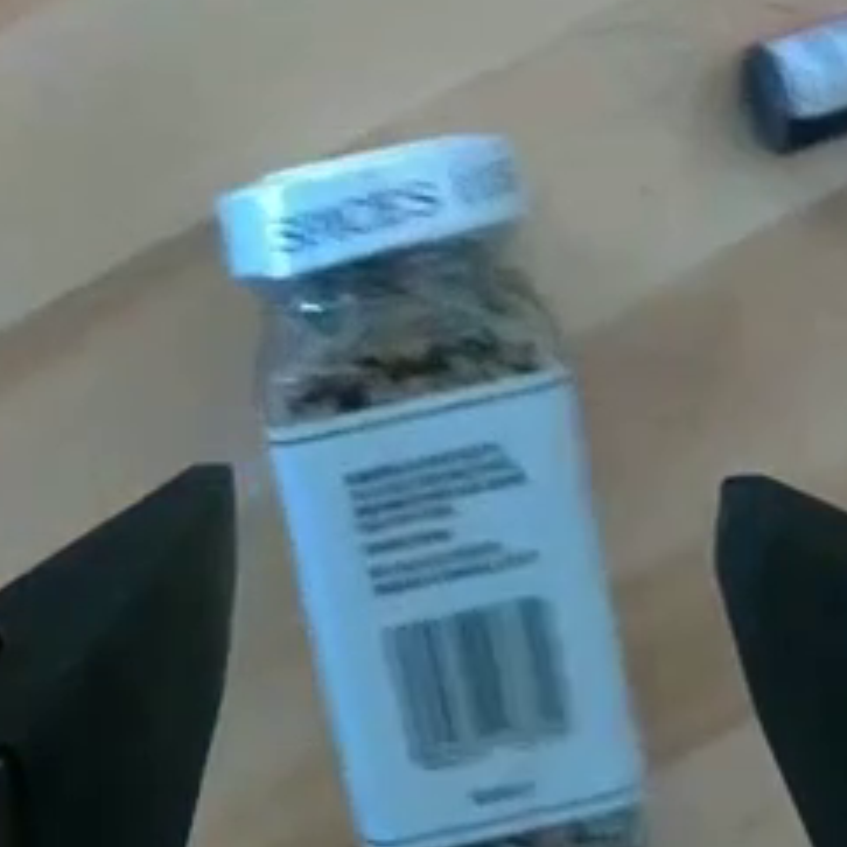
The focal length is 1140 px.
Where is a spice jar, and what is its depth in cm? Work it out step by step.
Pixel: (421, 551)
Endpoints: (292, 552), (589, 485)
Apparent span = √((589 − 292)² + (552 − 485)²) = 304 px
Real span ≈ 4.2 cm
Depth = focal length × real span ÷ apparent span = 1140 × 4.2 ÷ 304 = 15.8 cm
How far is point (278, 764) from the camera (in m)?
0.203
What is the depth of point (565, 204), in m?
0.195
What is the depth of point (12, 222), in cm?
19.3
